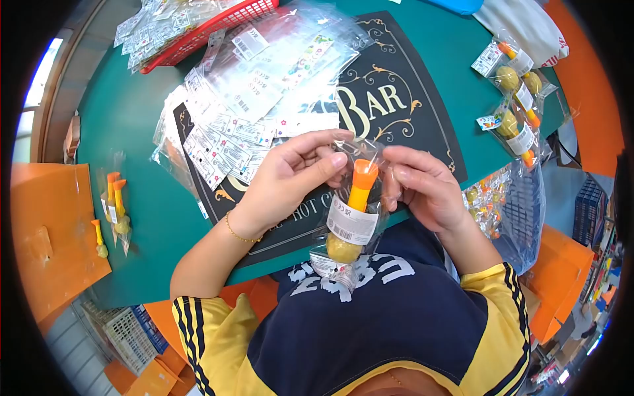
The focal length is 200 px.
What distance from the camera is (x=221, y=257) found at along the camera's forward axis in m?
0.221

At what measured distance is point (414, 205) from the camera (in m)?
0.238

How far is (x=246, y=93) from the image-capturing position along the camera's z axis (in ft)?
0.792

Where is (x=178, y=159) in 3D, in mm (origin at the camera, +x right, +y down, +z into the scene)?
(-242, -69, 275)

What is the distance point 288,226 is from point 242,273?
117 mm

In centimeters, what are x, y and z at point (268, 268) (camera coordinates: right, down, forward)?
(-8.1, 10.5, 29.2)

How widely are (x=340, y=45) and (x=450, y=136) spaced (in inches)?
7.80

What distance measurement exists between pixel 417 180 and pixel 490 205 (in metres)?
0.755

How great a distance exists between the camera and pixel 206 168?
26.8cm

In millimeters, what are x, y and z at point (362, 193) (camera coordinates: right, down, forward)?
(40, -7, 200)

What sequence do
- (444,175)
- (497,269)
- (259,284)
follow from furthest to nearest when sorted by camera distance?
(259,284) → (497,269) → (444,175)

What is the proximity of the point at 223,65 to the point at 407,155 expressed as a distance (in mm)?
293

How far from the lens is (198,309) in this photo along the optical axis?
22.0cm

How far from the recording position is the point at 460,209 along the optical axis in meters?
0.188

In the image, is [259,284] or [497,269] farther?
[259,284]

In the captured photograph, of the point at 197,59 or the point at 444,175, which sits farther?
the point at 197,59

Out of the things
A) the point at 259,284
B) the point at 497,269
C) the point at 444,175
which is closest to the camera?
the point at 444,175

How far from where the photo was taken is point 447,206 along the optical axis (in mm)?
181

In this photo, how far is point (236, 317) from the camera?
0.241 m

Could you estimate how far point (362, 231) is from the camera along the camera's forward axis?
0.203 m

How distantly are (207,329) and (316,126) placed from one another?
306 mm

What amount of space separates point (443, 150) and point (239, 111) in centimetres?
28.7
